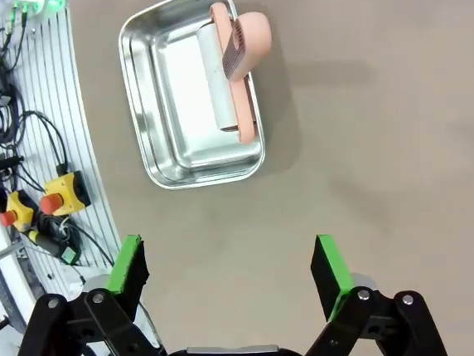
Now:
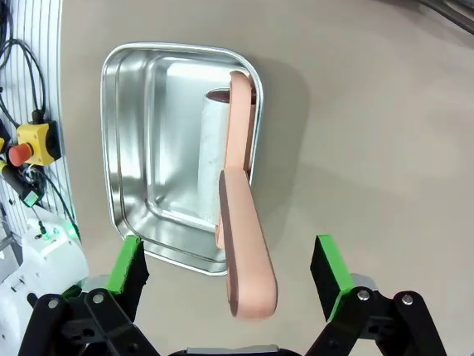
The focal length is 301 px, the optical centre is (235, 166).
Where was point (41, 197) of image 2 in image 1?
[78, 255]
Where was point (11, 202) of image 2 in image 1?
[49, 276]
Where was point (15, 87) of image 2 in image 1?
[35, 156]
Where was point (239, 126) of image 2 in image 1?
[226, 32]
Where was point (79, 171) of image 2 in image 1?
[110, 169]
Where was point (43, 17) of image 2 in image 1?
[51, 84]
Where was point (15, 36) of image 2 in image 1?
[27, 109]
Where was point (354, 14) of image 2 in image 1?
out of view
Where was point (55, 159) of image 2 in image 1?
[85, 206]
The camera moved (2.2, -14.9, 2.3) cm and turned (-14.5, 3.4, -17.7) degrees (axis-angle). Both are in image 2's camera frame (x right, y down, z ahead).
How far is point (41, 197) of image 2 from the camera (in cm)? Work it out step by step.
Match in image 1: (78, 255)
Lens distortion: too large to triangulate
Depth: about 60.5 cm
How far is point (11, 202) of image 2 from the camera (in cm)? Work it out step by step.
Match in image 1: (49, 276)
Lens distortion: too large to triangulate
Depth: about 69.3 cm
